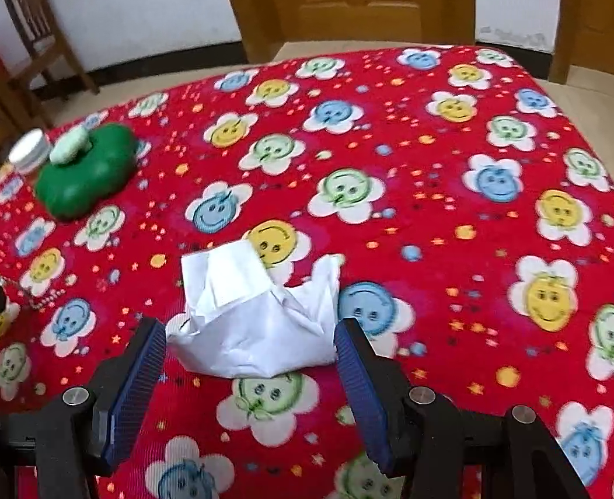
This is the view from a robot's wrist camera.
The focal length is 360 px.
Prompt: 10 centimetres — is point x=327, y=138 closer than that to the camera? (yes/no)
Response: no

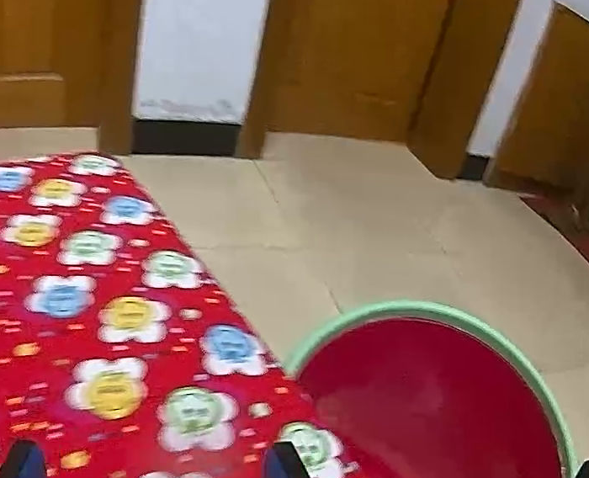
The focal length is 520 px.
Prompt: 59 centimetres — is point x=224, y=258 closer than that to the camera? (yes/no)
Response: no

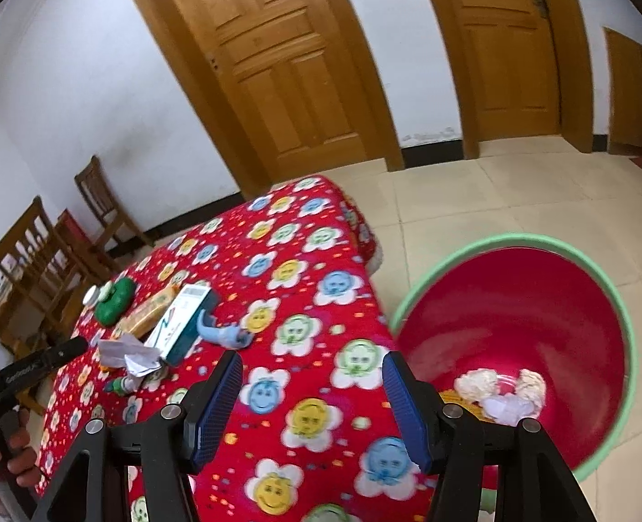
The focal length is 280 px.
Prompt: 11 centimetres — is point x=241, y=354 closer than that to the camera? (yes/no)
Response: no

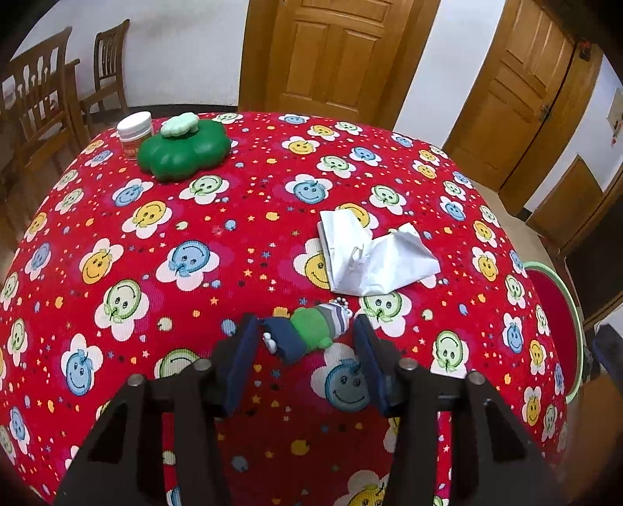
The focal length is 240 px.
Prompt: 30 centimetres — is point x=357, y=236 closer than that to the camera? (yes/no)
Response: yes

